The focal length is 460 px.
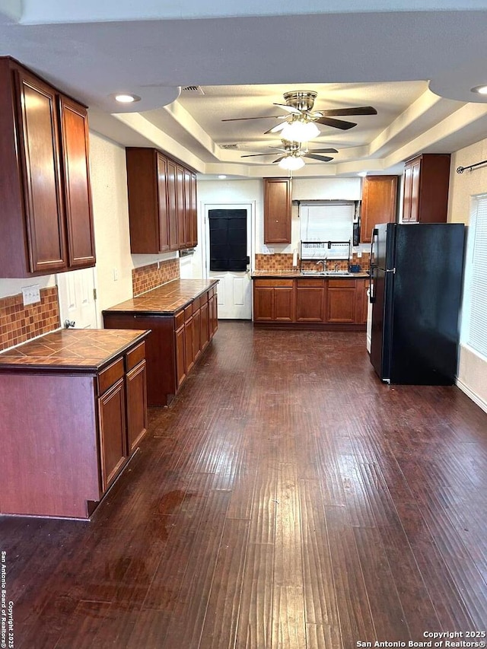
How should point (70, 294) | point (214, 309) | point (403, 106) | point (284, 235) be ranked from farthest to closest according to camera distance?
point (284, 235), point (214, 309), point (403, 106), point (70, 294)

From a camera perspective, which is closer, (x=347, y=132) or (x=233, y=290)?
(x=347, y=132)

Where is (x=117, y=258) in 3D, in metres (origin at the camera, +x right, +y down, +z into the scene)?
(-1.18, -0.62, 4.36)

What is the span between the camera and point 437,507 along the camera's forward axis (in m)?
2.66

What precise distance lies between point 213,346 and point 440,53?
4762 mm

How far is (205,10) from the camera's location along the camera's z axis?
1.76 meters

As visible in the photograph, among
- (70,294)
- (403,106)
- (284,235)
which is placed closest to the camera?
(70,294)

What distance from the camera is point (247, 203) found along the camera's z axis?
7.80m

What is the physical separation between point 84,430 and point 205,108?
10.1 ft

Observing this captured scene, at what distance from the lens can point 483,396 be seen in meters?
4.18

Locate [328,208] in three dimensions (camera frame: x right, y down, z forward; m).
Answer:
(1.41, -1.92, 7.69)

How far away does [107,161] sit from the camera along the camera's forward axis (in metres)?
4.09

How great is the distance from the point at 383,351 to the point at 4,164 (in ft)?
12.7

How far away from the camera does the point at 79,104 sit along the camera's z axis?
9.45 ft

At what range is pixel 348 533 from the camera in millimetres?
2428

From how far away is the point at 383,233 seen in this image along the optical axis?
4844mm

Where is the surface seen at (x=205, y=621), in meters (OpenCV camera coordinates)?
(-0.16, 1.20, 1.87)

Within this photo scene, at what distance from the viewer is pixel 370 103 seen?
4.05 metres

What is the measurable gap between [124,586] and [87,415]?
83cm

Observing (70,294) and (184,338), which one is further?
(184,338)

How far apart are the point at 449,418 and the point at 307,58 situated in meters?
3.09

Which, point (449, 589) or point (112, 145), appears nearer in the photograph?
point (449, 589)

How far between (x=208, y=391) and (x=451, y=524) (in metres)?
2.62
